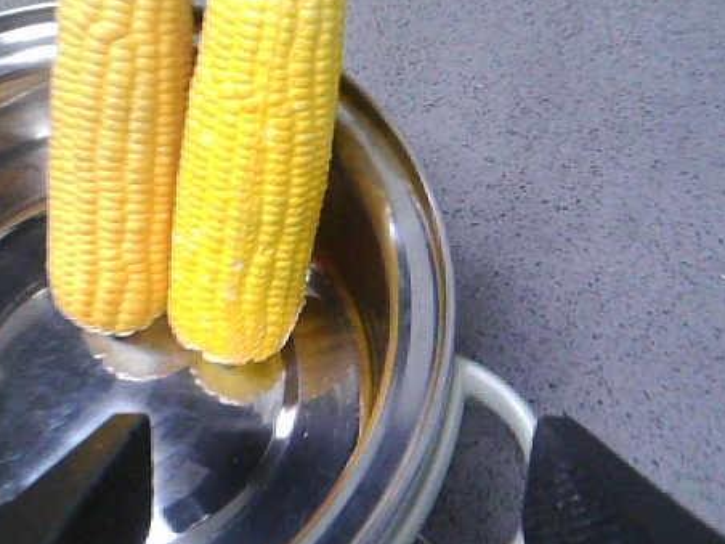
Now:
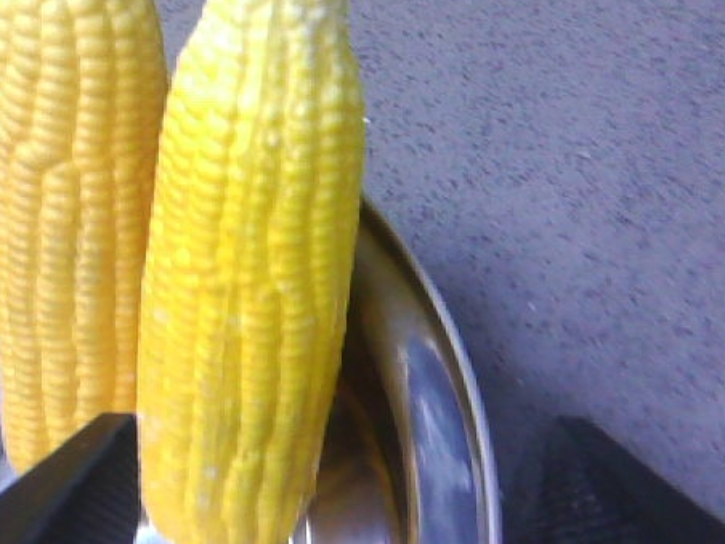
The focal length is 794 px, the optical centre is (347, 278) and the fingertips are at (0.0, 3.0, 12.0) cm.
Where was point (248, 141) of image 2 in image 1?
out of view
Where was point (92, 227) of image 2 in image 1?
[144, 87]
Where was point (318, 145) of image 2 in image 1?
[322, 0]
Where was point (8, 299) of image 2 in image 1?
[76, 151]
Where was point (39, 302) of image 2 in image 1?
[101, 149]
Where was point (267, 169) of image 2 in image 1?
[291, 14]
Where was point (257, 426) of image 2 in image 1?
[274, 224]
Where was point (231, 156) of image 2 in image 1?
[267, 5]
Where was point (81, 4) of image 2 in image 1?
out of view
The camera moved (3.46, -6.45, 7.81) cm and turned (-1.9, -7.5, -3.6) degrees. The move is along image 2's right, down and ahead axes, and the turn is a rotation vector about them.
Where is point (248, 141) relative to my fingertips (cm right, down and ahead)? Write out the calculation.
Match in image 1: out of view, so can't triangulate
Depth by eye ≈ 15.3 cm
Right of the camera = (x - centre x) * depth / focal length = (248 - 347) * 15.3 / 794 = -1.9 cm
Down from the camera = (y - centre y) * depth / focal length = (141 - 278) * 15.3 / 794 = -2.6 cm
Offset = (right, down, depth) - fingertips = (-1.9, -2.6, 15.3) - (0.0, 3.0, 12.0) = (-1.9, -5.6, 3.3) cm
Between the fingers? no
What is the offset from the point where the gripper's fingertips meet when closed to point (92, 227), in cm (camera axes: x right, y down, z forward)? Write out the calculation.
Match in image 1: (144, 87)
Lens distortion: small
Corrected for the turn = (144, 87) rotated by (1.9, 7.5, 3.6) degrees = (263, 55)
Parallax in y = 55 - 227 = -172 px
Pixels from centre = 55 - 278 = -223 px
Depth = (focal length * move down - pixels from centre * move ahead) / parallax = (794 * (-6.45) - (-223) * 7.81) / (-172) = (-5121.3 - (-1741.63)) / (-172) = -3379.67 / (-172) = 19.6 cm
Right of the camera = (x - centre x) * depth / focal length = (92 - 347) * 19.6 / 794 = -6.3 cm
Down from the camera = (y - centre y) * depth / focal length = (227 - 278) * 19.6 / 794 = -1.3 cm
Offset = (right, down, depth) - fingertips = (-6.3, -1.3, 19.6) - (0.0, 3.0, 12.0) = (-6.3, -4.3, 7.6) cm
Between the fingers? no
